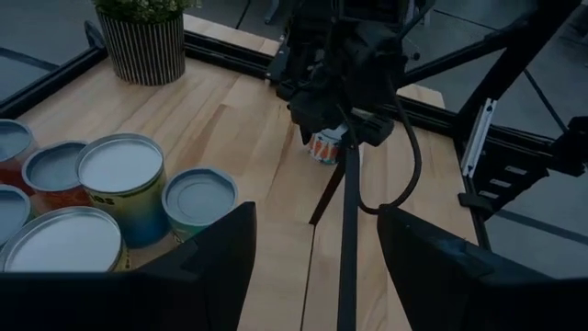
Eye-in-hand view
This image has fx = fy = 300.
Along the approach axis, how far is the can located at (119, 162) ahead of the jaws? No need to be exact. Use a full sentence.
Along where the gripper points, the separation between its tips and the can located at (119, 162) is 15 cm.
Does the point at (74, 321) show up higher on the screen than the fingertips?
No.
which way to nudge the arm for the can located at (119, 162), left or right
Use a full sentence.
The can located at (119, 162) is positioned to the gripper's left.
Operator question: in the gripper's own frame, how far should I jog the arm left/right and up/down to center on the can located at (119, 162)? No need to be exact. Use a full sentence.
The alignment correction needed for the can located at (119, 162) in the end effector's frame is 16 cm left and 3 cm down.
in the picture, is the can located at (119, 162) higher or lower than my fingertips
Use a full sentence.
The can located at (119, 162) is higher in the picture.
